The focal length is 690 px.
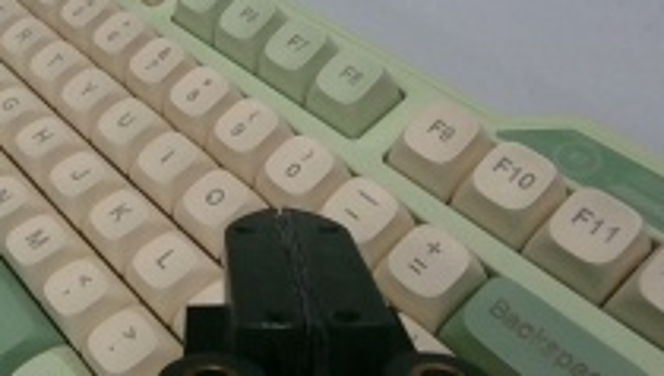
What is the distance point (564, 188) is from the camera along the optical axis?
0.154 meters

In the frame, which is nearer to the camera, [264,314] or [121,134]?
[264,314]

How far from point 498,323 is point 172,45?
11.4 cm

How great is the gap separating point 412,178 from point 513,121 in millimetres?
30

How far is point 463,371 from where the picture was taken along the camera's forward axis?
0.243ft

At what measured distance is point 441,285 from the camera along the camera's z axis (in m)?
0.141

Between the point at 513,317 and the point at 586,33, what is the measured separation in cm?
13.4

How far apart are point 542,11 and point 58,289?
0.182m

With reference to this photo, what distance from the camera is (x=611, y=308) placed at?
0.142 m

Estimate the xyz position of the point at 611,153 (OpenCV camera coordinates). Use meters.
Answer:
(0.061, -0.007, 0.166)

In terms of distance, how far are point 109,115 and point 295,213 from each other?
0.289 ft

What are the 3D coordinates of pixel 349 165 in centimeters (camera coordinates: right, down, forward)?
(0.3, -0.5, 16.8)

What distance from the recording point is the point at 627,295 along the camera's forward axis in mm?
139

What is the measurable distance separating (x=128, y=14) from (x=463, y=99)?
0.100 m

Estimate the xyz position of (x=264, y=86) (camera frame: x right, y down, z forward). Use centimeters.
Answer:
(-1.9, -2.7, 18.6)

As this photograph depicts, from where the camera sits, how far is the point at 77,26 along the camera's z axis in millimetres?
201

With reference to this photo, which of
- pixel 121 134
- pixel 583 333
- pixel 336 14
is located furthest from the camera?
pixel 336 14

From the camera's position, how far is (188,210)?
6.31 inches

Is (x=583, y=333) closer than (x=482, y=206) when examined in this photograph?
Yes

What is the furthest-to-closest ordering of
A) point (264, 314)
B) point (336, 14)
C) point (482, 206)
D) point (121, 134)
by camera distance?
point (336, 14) > point (121, 134) > point (482, 206) > point (264, 314)

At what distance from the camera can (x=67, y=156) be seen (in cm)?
17.4

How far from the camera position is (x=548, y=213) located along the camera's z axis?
0.498ft

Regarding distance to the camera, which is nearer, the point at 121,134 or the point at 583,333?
the point at 583,333
